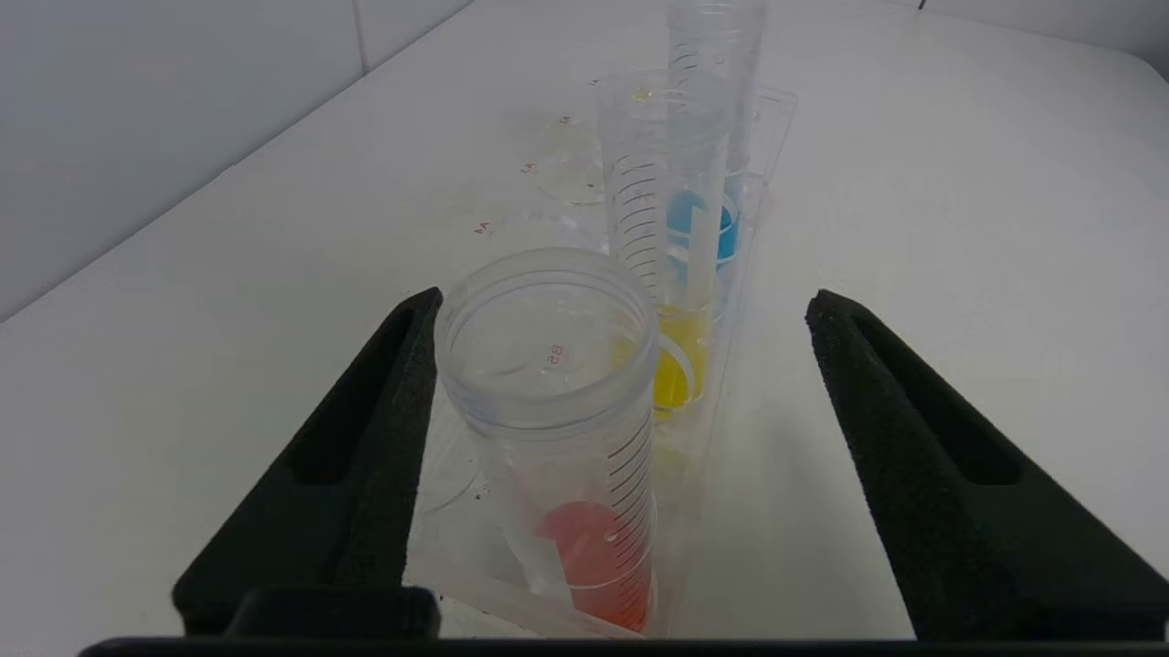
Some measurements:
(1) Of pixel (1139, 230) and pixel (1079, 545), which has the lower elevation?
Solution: pixel (1139, 230)
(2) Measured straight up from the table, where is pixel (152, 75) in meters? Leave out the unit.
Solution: 0.05
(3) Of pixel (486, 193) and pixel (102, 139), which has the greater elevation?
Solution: pixel (102, 139)
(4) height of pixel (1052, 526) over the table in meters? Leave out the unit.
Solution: 0.12
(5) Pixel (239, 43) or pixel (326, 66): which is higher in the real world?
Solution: pixel (239, 43)
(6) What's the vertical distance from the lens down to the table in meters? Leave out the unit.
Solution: 0.18
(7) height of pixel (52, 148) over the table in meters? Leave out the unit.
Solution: 0.05
